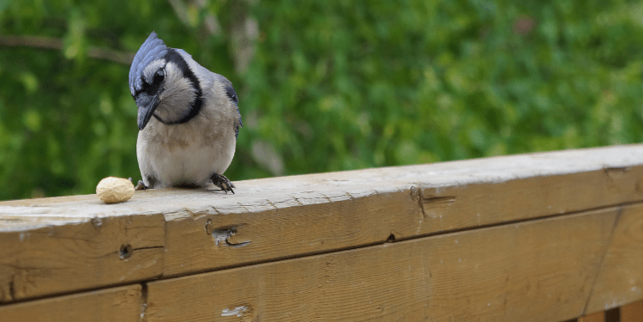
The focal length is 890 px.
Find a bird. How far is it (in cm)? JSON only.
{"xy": [183, 119], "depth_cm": 68.4}
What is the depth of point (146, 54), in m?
0.637
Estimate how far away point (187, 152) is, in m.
0.686
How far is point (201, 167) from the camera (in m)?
0.686
